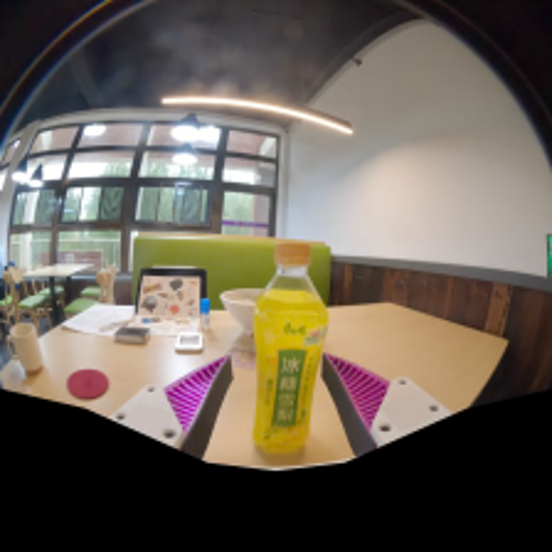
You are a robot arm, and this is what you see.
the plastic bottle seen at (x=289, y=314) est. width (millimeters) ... 52
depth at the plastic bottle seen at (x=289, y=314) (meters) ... 0.157
